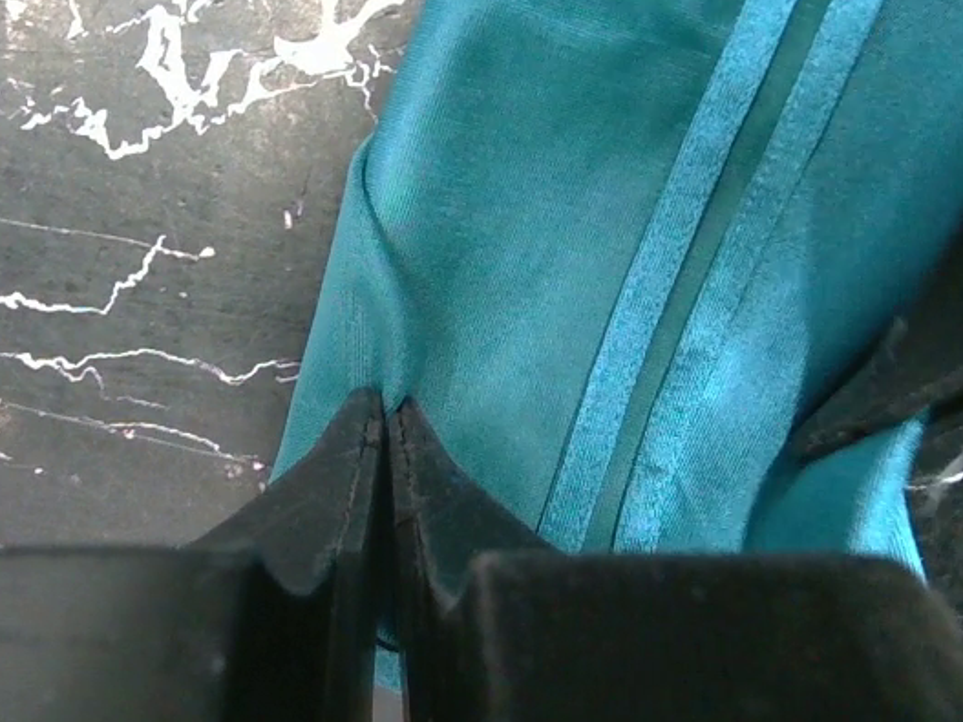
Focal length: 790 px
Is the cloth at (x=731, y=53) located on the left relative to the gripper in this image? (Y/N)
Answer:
N
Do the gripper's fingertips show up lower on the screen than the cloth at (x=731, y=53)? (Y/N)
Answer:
Y.
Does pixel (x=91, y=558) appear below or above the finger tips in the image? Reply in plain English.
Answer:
Pixel (x=91, y=558) appears below the finger tips in the image.
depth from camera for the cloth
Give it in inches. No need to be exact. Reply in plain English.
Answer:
About 6 in.
